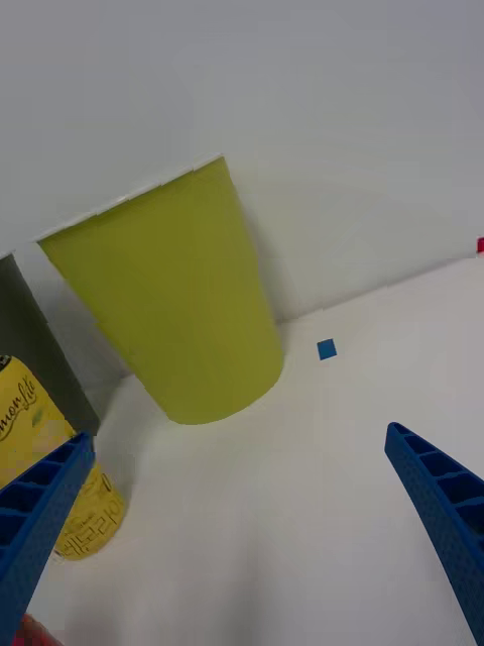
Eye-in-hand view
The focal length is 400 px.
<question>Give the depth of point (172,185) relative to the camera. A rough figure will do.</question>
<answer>~12 in</answer>
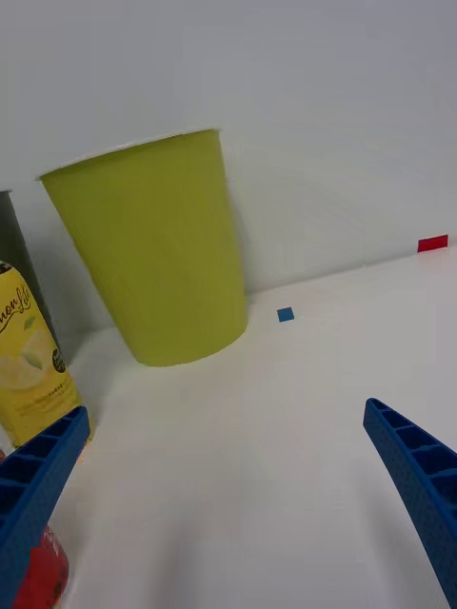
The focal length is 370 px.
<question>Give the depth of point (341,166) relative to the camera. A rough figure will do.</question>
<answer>~20 in</answer>
